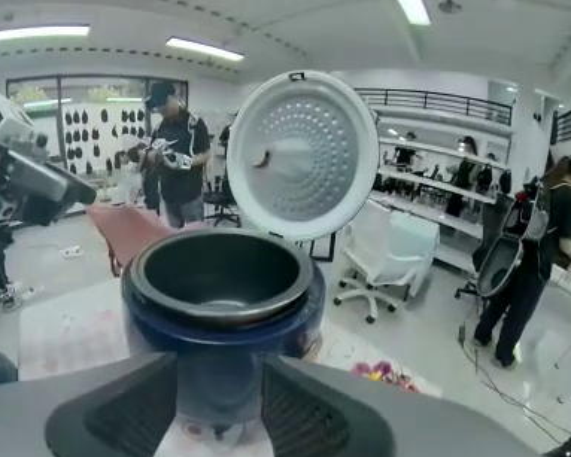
**Question:** Which is the far one, the surface at [225, 320] or the surface at [398, 112]?
A. the surface at [225, 320]
B. the surface at [398, 112]
**Answer:** B.

**Question:** Quick one: depth of the surface at [392, 322]?
A. 1727 millimetres
B. 621 millimetres
C. 1036 millimetres
D. 2880 millimetres
**Answer:** A.

**Question:** Which is further off, the surface at [90, 139] or the surface at [245, 365]?
A. the surface at [245, 365]
B. the surface at [90, 139]
**Answer:** B.

**Question:** What depth does the camera see the surface at [286, 313] at?
A. 65 millimetres
B. 120 millimetres
C. 35 millimetres
D. 221 millimetres
**Answer:** D.

**Question:** Please tell me the depth of the surface at [199, 413] as seen from the camera.
A. 1404 millimetres
B. 714 millimetres
C. 185 millimetres
D. 363 millimetres
**Answer:** C.

